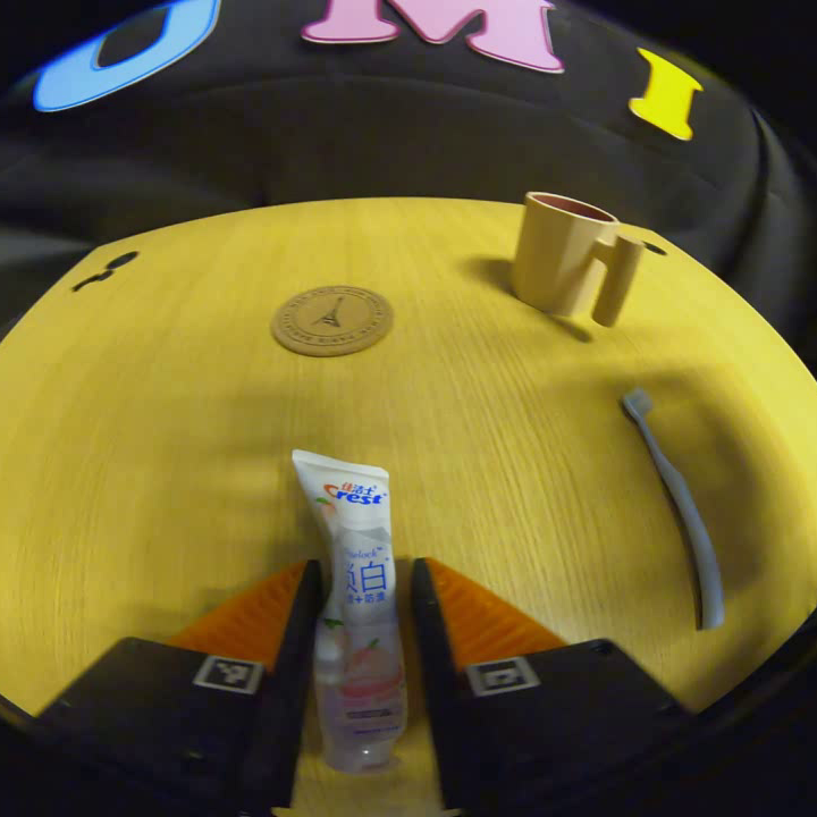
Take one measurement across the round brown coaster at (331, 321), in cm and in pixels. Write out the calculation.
Actual size ≈ 8.9 cm
Edge pixels: (271, 326), (393, 316)
Apparent size = √((393 - 271)² + (326 - 316)²) = 122 px
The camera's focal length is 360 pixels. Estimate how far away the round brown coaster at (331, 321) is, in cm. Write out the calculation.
Distance = focal length × actual size / apparent size = 360 × 8.9 / 122 = 26.3 cm
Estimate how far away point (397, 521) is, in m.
0.156
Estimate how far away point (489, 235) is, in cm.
36.8
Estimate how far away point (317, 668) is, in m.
0.099
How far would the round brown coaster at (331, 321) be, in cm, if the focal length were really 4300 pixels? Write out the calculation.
Distance = focal length × actual size / apparent size = 4300 × 8.9 / 122 = 313.7 cm
